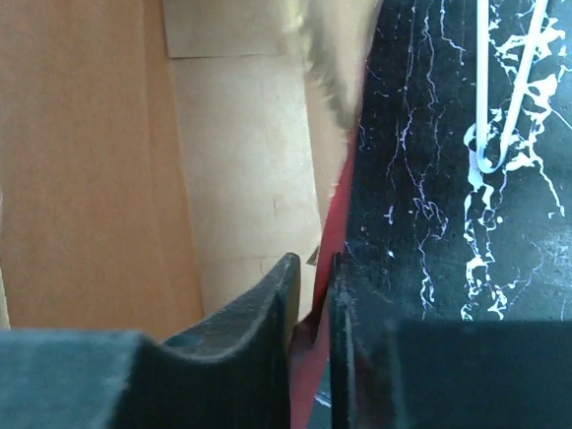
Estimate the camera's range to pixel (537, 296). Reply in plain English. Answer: Around 29.5 cm.
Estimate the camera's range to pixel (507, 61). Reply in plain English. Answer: Around 28.3 cm.
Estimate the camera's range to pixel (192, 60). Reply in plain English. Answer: Around 28.1 cm.
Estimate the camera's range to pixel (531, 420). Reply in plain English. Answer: Around 2.8 cm.
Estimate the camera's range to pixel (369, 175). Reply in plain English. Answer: Around 36.9 cm.
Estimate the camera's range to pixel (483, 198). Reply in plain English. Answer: Around 30.9 cm.
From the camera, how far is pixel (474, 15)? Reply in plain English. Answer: That's 29.2 cm.
